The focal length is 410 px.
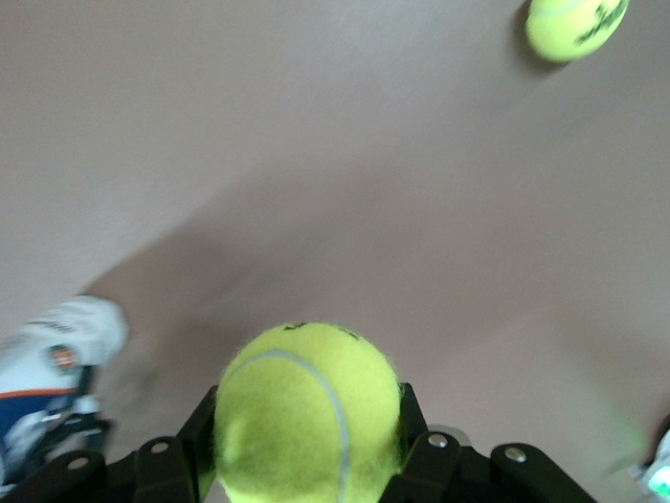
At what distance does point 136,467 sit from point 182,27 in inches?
14.15

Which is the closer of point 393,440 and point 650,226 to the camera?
point 393,440

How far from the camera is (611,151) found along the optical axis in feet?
1.27

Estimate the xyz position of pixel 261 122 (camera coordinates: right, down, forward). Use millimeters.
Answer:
(-71, -122, 376)

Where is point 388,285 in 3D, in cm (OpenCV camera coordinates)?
(5.5, 3.5, 43.3)

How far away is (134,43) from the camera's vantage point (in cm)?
35.1

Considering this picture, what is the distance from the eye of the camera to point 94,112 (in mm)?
370

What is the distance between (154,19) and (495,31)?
0.30 meters

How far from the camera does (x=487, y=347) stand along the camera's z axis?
1.513ft

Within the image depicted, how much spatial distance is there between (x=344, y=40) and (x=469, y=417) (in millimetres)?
441

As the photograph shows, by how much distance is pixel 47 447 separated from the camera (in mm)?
302

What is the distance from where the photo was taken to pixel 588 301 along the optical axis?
0.44 metres

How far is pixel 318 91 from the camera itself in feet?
1.20

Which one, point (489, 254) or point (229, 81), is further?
point (489, 254)

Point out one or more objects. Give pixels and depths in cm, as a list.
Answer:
- ball (308,412): 11.5 cm

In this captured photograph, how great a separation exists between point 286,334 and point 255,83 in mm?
295

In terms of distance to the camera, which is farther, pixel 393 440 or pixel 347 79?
pixel 347 79

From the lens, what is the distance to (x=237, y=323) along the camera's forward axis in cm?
44.6
